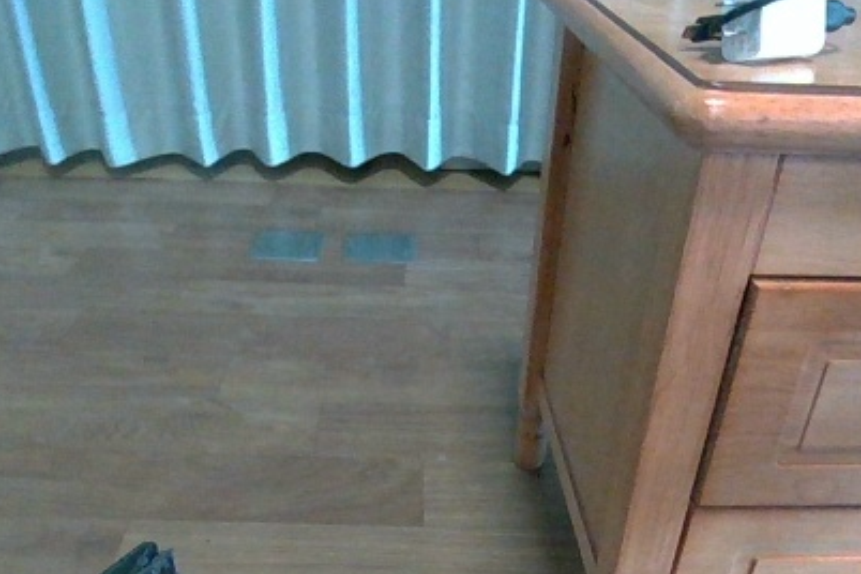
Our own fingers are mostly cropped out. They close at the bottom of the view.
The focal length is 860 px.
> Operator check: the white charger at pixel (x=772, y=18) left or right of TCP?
Right
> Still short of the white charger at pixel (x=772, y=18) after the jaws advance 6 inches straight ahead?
Yes
